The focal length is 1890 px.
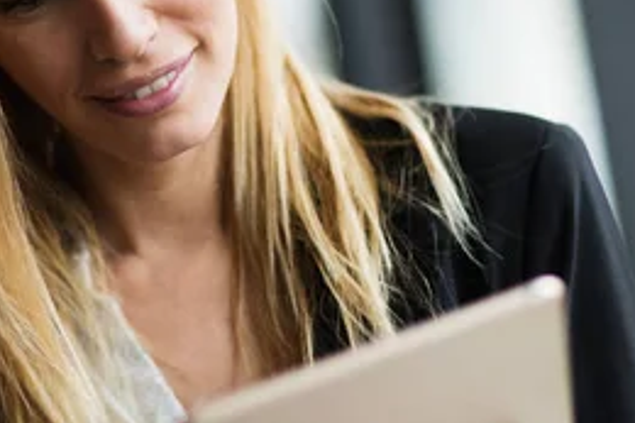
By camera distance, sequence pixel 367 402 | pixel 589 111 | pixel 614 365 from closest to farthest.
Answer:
1. pixel 367 402
2. pixel 614 365
3. pixel 589 111

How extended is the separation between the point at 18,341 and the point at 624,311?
0.41 m

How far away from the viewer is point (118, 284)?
1389mm

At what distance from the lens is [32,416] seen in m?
1.30

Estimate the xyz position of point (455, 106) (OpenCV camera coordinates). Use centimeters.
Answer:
(10, -8, 137)

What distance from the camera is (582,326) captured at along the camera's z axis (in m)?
1.23

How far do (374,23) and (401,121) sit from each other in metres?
1.53

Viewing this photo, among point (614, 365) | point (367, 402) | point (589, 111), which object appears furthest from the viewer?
point (589, 111)

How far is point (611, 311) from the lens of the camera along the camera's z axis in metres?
1.23

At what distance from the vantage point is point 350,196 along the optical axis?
1.32 metres

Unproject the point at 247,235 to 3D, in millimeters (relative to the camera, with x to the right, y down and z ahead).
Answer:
(-50, 17, 1349)

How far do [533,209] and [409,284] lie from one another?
0.10 meters

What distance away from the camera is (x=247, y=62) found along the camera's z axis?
1.35 metres

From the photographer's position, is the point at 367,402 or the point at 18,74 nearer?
the point at 367,402

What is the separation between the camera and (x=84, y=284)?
136cm

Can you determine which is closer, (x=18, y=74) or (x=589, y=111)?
(x=18, y=74)

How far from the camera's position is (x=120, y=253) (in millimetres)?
1401

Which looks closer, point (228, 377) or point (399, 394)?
point (399, 394)

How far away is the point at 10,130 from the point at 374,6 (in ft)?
4.99

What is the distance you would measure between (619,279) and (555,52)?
135cm

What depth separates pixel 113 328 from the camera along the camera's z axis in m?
1.35

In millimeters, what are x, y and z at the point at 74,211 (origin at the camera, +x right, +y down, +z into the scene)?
(-181, 0, 1399)

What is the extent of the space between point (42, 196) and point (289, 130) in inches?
7.8
